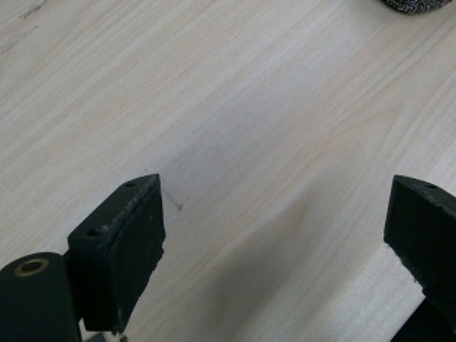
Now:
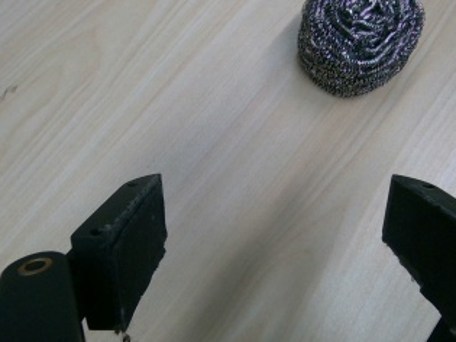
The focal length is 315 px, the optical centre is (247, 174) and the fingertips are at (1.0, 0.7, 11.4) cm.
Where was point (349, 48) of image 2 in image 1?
out of view
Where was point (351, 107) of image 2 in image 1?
[409, 25]
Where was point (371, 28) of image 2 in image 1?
out of view
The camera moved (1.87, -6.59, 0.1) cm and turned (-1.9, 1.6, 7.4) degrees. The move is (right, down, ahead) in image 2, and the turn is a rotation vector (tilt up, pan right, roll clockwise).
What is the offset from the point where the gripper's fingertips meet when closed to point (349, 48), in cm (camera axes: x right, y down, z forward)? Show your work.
In image 1: out of view, so can't triangulate
Estimated depth ≈ 14.6 cm
Right of the camera = (x - centre x) * depth / focal length = (349 - 247) * 14.6 / 315 = 4.7 cm
Down from the camera = (y - centre y) * depth / focal length = (48 - 174) * 14.6 / 315 = -5.8 cm
Offset = (right, down, depth) - fingertips = (4.7, -5.8, 14.6) - (1.0, 0.7, 11.4) = (3.7, -6.5, 3.2) cm
Between the fingers? no
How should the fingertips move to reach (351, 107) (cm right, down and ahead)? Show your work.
In image 1: (409, 25)
Lens distortion: small
Corrected for the turn = (409, 25) rotated by (1.9, -1.6, -7.4) degrees = (380, -5)
Parallax in y = -5 - 107 = -112 px
Pixels from centre = -5 - 174 = -179 px
Depth = (focal length * move down - pixels from centre * move ahead) / parallax = (315 * (-6.59) - (-179) * 0.1) / (-112) = (-2075.85 - (-17.9)) / (-112) = -2057.95 / (-112) = 18.4 cm
Right of the camera = (x - centre x) * depth / focal length = (351 - 247) * 18.4 / 315 = 6.1 cm
Down from the camera = (y - centre y) * depth / focal length = (107 - 174) * 18.4 / 315 = -3.9 cm
Offset = (right, down, depth) - fingertips = (6.1, -3.9, 18.4) - (1.0, 0.7, 11.4) = (5.1, -4.6, 7.0) cm
Between the fingers? no
